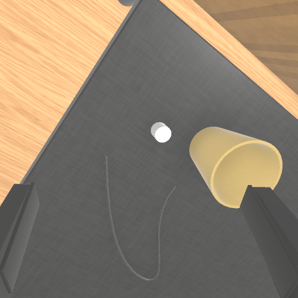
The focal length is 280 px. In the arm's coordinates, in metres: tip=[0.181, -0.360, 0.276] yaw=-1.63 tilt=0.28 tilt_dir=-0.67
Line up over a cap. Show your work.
Cap: at (160, 132)
Spot straight below the gripper: (93, 93)
Gap right in the picture ≈ 0.078 m
Gap up in the picture ≈ -0.044 m
Picture right, in the arm's axes = (cos(yaw), sin(yaw)) = (cos(-1.63), sin(-1.63)) = (-0.059, -0.998)
Picture up, in the arm's axes = (-sin(yaw), cos(yaw)) = (0.998, -0.059)
Move = gap right × picture right + gap up × picture up = 0.078 × (-0.059, -0.998) + (-0.044) × (0.998, -0.059) = (-0.049, -0.075) m
New position = tip + move = (0.181, -0.360) + (-0.049, -0.075) = (0.132, -0.435) m
Length of the move = √((-0.049)² + (-0.075)²) = 0.090 m
Lined up to begin with (within 0.02 m)? 0.090 ≥ 0.02, so no
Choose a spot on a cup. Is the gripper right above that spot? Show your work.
Cup: at (235, 165)
Spot straight below the gripper: (93, 93)
Gap right in the picture ≈ 0.175 m
Gap up in the picture ≈ -0.090 m
Picture right, in the arm's axes = (cos(yaw), sin(yaw)) = (cos(-1.63), sin(-1.63)) = (-0.059, -0.998)
Picture up, in the arm's axes = (-sin(yaw), cos(yaw)) = (0.998, -0.059)
Move = gap right × picture right + gap up × picture up = 0.175 × (-0.059, -0.998) + (-0.090) × (0.998, -0.059) = (-0.100, -0.169) m
New position = tip + move = (0.181, -0.360) + (-0.100, -0.169) = (0.081, -0.529) m
Length of the move = √((-0.100)² + (-0.169)²) = 0.196 m
Lined up (within 0.02 m)? 0.196 ≥ 0.02, so no
